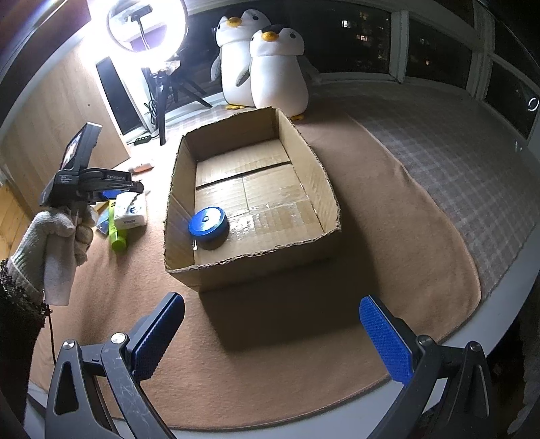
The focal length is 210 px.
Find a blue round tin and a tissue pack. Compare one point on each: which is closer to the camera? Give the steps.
Blue round tin: pixel (208, 225), depth ≈ 24.4 cm
Tissue pack: pixel (132, 213), depth ≈ 27.1 cm
Comparison: 24.4 < 27.1
Answer: blue round tin
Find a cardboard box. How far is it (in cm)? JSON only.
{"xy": [317, 189], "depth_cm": 23.2}
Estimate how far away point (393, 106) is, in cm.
41.0
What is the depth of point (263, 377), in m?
0.167
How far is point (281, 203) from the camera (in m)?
0.268
